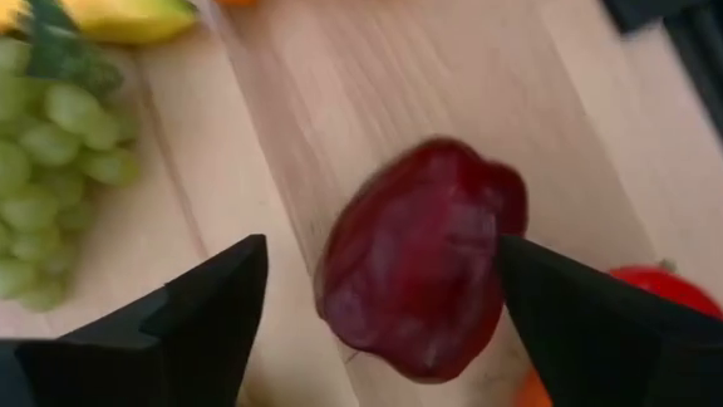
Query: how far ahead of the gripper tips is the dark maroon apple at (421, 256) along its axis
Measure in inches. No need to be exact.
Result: 1 inch
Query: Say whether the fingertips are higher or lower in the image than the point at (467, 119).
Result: lower
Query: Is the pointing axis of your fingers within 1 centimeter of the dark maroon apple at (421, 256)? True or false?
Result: false
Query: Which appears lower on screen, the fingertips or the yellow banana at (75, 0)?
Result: the fingertips
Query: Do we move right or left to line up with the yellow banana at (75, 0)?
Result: left
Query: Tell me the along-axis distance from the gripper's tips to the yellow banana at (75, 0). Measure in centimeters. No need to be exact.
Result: 9 centimeters
